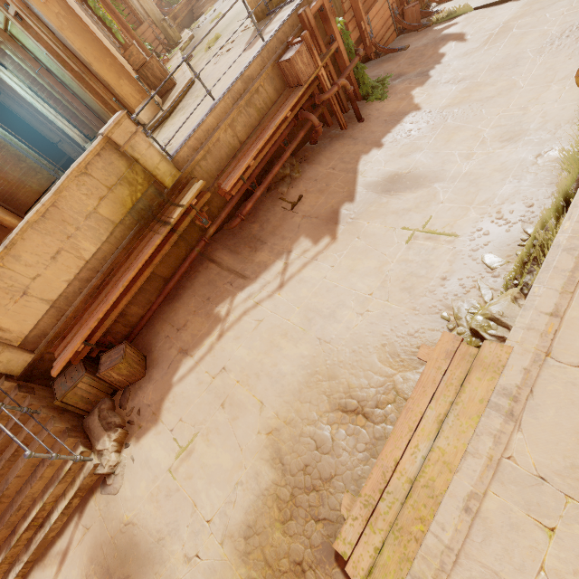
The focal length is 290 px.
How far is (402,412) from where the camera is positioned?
3.46m

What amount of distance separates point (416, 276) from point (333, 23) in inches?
292

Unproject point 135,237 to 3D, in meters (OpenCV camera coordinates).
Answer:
(-3.33, -1.12, 6.25)

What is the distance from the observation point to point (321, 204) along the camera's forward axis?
7250 mm

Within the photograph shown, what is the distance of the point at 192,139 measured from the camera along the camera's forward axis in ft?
21.5

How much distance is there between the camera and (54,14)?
730cm

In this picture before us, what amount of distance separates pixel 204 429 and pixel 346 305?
3230mm

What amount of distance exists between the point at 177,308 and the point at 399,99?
8681 millimetres

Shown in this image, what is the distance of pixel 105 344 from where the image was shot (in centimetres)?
640

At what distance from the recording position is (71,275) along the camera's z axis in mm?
5793

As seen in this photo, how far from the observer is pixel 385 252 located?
563 centimetres

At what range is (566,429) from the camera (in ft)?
8.61

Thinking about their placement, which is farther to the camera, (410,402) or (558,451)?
(410,402)

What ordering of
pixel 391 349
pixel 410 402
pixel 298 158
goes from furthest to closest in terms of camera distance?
pixel 298 158
pixel 391 349
pixel 410 402

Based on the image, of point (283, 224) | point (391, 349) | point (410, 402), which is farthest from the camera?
point (283, 224)

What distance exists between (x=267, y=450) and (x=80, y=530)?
3.32m

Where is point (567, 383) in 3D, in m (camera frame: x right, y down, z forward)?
(2.66, 0.90, 2.77)

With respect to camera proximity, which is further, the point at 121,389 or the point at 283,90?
the point at 283,90

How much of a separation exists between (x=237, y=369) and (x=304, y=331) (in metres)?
1.39

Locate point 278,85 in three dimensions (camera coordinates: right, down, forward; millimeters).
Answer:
(-292, -5274, 7484)

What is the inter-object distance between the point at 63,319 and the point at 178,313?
216cm

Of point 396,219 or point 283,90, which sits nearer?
point 396,219

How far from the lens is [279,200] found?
306 inches
